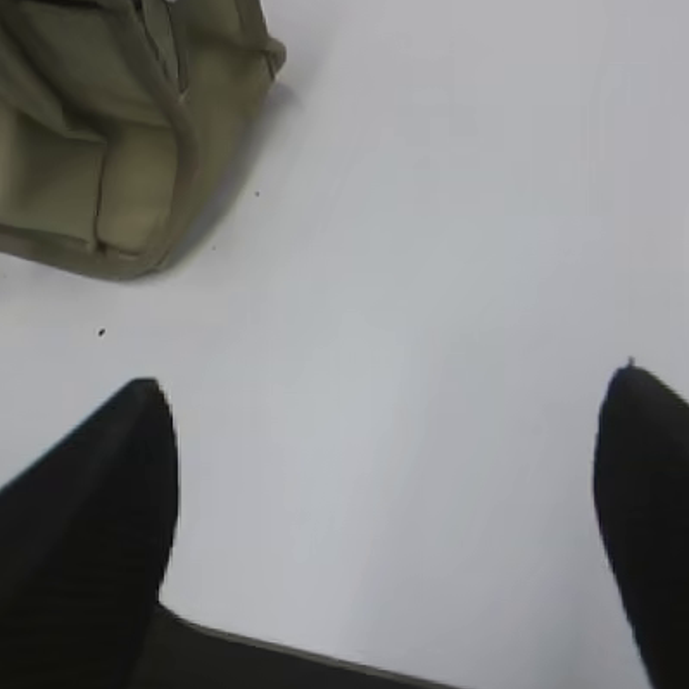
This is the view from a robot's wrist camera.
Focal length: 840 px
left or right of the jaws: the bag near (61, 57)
From what I can see, left.
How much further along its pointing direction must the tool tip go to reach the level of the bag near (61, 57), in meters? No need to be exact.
Around 0.21 meters to go.
